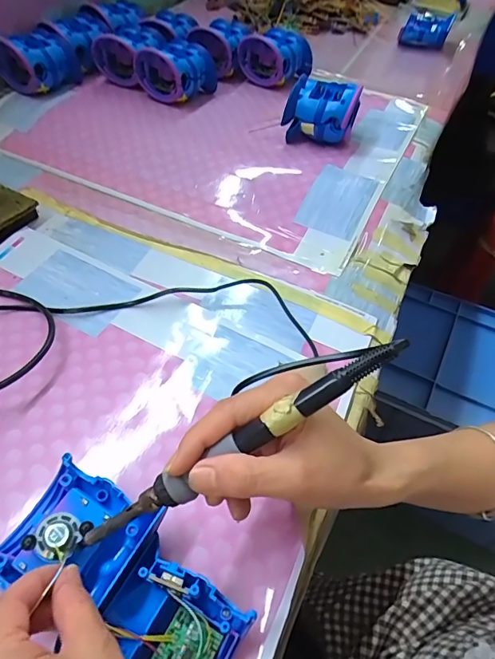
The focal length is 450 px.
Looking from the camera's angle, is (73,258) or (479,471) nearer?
(479,471)

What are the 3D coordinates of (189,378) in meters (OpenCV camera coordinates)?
(-0.049, 0.041, 0.377)

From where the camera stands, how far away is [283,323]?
41.5 cm

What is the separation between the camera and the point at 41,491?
0.318 metres

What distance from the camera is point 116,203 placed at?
0.527m

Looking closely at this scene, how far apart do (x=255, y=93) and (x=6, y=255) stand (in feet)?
1.435

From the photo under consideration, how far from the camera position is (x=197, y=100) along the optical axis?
2.176 ft

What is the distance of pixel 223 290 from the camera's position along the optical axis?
43.0 cm

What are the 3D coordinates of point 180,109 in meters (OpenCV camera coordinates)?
(-0.094, -0.312, 0.632)

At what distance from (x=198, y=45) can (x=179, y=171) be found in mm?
224

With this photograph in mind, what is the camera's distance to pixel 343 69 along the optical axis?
0.918 m

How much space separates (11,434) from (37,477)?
0.144ft

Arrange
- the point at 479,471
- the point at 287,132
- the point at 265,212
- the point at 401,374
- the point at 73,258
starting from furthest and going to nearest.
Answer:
the point at 401,374, the point at 287,132, the point at 265,212, the point at 73,258, the point at 479,471

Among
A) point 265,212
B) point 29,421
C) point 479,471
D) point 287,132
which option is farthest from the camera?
point 287,132

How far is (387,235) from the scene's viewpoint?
49.3cm

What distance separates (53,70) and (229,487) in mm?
646

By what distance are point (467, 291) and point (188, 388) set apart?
1.334 m

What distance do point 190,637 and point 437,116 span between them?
0.719m

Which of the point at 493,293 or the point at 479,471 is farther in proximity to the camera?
the point at 493,293

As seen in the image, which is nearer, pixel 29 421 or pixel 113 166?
pixel 29 421

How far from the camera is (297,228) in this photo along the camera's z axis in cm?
50.5

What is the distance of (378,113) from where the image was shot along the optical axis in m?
0.651

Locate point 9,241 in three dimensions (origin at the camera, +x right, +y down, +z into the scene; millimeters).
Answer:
(-250, -92, 468)
